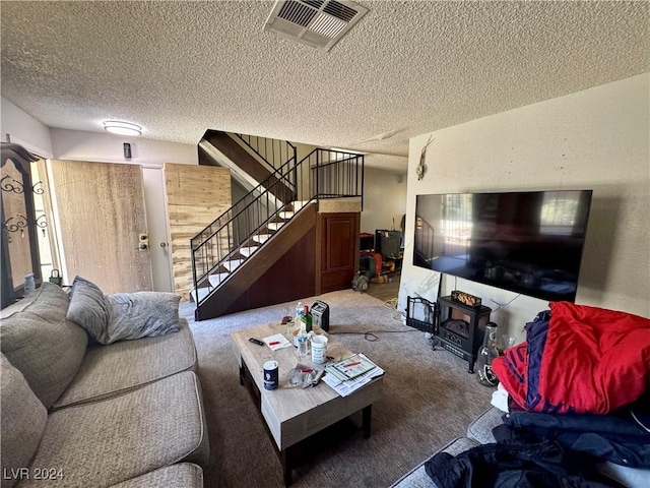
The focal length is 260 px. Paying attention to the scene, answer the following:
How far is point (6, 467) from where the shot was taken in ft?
2.96

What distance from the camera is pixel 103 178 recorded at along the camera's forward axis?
3.45 metres

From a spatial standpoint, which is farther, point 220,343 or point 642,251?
point 220,343

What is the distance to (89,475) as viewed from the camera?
1004 mm

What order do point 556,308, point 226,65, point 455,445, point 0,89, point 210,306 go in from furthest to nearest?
point 210,306 → point 0,89 → point 226,65 → point 556,308 → point 455,445

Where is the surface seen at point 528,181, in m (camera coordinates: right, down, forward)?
(1.85, -0.57, 2.39)

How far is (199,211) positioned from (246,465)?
3408 mm

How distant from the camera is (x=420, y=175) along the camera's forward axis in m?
3.37

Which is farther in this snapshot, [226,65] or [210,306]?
[210,306]

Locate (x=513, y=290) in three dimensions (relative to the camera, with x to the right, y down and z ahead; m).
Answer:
(1.63, 0.40, 2.28)

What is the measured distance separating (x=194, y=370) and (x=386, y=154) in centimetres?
423

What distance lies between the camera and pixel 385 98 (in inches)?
87.3

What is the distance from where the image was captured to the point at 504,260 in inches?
91.6

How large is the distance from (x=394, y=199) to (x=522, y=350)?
6072 millimetres

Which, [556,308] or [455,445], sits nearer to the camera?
[455,445]

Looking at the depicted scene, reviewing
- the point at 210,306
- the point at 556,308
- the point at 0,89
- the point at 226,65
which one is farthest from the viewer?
the point at 210,306

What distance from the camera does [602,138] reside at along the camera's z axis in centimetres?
197

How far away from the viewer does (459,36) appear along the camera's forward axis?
141cm

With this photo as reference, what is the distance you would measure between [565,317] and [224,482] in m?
1.98

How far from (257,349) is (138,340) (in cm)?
88

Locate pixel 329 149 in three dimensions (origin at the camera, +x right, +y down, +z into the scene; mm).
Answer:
(78, -1607, 4512)

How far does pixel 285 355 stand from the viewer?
74.1 inches

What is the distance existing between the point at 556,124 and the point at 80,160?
5213 mm
